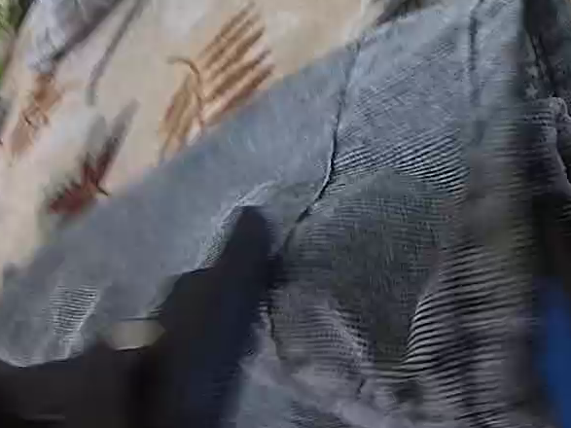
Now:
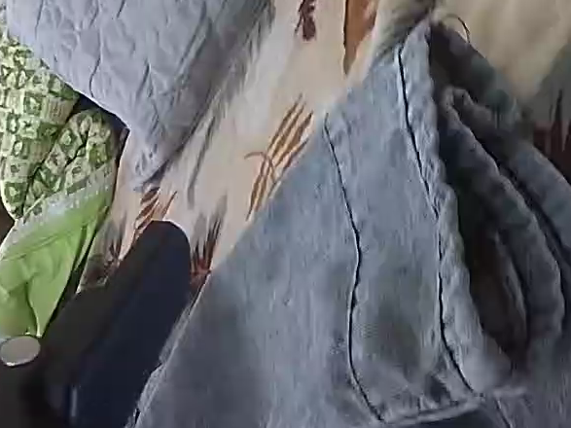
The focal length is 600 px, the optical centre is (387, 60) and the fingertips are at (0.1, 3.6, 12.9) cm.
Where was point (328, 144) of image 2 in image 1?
[348, 85]
